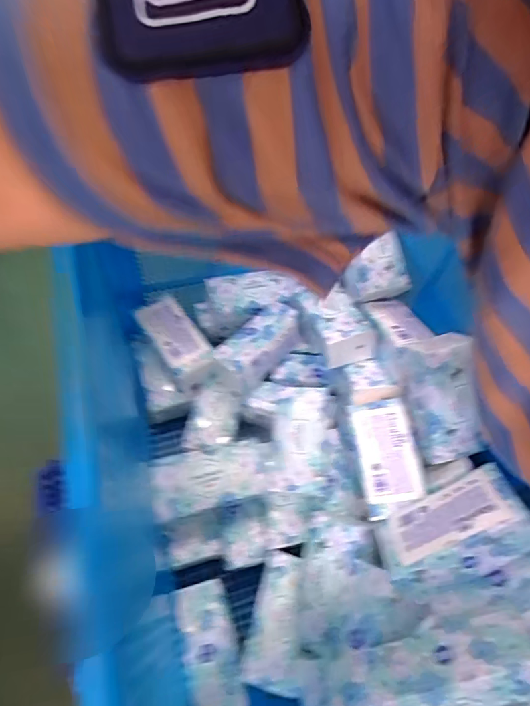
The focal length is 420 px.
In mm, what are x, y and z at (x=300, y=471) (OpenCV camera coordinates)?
(56, 189, 667)

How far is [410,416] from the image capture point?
2.139 ft

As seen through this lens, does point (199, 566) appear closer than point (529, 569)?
No

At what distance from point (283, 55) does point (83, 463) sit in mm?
802

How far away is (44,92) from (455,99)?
0.11 m

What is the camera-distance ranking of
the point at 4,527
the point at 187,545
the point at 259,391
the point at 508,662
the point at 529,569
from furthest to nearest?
the point at 4,527
the point at 259,391
the point at 187,545
the point at 529,569
the point at 508,662

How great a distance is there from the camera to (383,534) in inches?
22.35

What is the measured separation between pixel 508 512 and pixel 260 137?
51.1 cm

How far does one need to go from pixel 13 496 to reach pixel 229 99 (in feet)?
4.10

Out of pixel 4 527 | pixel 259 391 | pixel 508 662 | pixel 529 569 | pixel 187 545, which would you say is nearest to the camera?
pixel 508 662

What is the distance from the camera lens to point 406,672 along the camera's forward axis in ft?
1.46

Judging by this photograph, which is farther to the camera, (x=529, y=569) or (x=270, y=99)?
(x=529, y=569)

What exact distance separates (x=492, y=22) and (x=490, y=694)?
540 millimetres

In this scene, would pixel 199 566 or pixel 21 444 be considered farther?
pixel 21 444

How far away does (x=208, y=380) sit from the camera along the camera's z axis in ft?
2.71

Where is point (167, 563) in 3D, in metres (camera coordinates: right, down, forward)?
(-0.153, 0.331, 0.654)

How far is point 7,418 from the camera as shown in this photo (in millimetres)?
1047

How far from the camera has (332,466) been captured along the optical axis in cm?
73.4

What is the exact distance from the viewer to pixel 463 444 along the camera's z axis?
622mm

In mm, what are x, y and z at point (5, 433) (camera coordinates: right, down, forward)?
(-658, 204, 1053)

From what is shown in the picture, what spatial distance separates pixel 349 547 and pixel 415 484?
131 mm

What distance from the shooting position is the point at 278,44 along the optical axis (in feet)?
0.33

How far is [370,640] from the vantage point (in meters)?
0.51
